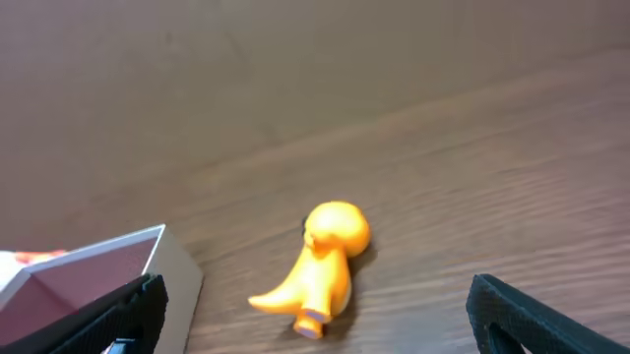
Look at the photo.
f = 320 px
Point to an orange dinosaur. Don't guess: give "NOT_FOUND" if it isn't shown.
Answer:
317,270
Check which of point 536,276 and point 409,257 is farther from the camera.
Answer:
Point 409,257
